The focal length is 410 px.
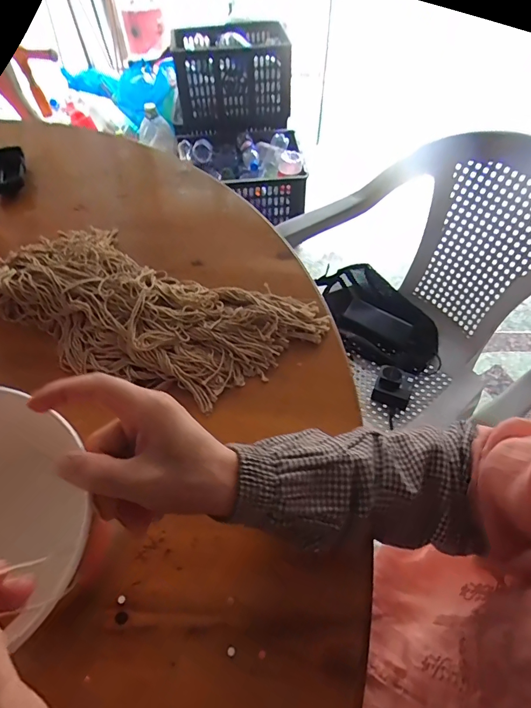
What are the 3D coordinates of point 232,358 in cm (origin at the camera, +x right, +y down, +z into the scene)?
(-3.6, 0.5, 45.6)

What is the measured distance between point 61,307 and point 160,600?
319mm

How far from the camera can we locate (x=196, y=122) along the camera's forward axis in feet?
5.258

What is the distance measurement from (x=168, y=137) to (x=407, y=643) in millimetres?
1785

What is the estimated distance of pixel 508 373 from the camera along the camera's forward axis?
134.9cm

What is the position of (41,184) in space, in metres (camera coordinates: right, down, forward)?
(-0.366, -0.276, 0.674)

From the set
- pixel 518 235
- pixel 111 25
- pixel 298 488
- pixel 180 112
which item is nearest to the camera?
pixel 298 488

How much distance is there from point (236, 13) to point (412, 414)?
6.856ft

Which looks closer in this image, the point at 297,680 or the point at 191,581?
the point at 297,680

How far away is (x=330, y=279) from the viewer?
976 millimetres

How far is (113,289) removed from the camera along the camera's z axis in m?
0.472

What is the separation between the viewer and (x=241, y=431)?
1.411 ft

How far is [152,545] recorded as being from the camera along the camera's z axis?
0.356 m

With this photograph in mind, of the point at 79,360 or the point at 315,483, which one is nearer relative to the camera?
the point at 315,483

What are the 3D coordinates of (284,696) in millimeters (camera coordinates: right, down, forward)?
(14, 250, 302)

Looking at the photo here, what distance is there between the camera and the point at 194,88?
1501 millimetres

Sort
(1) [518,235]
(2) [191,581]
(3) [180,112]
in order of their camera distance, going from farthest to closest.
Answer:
(3) [180,112]
(1) [518,235]
(2) [191,581]

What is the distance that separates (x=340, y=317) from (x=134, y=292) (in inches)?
22.71

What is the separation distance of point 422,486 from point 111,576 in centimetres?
26.1

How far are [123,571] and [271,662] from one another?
0.451ft

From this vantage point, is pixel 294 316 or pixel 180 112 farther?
pixel 180 112

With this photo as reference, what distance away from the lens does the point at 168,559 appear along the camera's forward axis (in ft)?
1.157

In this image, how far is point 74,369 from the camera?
451mm
